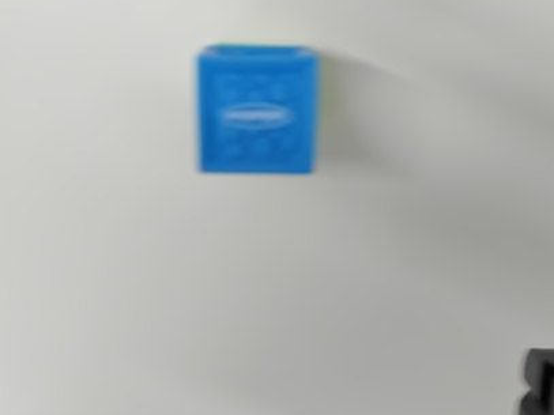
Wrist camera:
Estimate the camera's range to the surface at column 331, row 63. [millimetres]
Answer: 397 millimetres
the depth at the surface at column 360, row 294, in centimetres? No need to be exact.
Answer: 44 centimetres
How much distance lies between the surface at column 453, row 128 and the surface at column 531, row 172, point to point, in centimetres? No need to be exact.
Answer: 6 centimetres
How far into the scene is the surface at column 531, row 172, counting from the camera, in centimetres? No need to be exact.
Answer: 42 centimetres
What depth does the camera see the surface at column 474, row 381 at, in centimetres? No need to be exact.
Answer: 46 centimetres
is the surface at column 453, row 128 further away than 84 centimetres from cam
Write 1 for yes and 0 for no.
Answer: 0
